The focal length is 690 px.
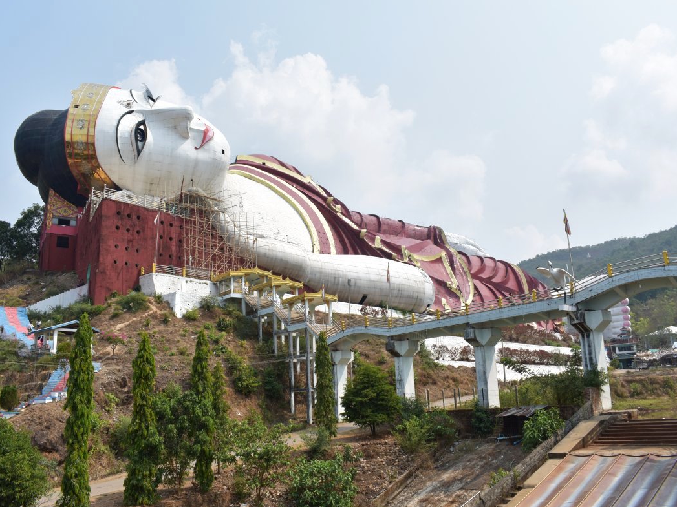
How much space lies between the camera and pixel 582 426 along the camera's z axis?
18.7 metres

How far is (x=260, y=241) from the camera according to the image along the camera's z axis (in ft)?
131

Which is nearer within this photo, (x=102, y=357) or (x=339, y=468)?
(x=339, y=468)

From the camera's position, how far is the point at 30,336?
103ft

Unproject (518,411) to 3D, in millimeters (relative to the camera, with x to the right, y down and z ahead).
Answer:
(5713, 4998, 21845)

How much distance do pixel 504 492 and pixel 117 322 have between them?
876 inches

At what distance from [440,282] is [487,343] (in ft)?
84.4

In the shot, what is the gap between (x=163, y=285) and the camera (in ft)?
118

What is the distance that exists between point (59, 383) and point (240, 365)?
7.91 m

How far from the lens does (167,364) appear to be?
2854 cm

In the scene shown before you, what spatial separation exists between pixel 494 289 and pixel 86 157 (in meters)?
32.7

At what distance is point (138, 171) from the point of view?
3916 cm

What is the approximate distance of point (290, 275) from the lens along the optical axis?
41018 millimetres

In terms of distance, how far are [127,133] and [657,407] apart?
97.9 feet

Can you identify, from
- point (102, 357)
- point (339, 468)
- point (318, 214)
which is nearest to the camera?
point (339, 468)

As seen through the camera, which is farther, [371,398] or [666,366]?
[666,366]

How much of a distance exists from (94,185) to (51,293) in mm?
6679

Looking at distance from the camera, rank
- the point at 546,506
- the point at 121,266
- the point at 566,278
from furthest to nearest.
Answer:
the point at 121,266, the point at 566,278, the point at 546,506

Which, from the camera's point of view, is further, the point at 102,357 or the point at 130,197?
the point at 130,197

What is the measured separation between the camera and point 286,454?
19151 mm

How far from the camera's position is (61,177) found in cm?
4060

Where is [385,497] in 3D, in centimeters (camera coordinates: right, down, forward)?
(128, 673, 1896)

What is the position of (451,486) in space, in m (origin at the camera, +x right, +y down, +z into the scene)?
(3.06, 6.33, 18.75)
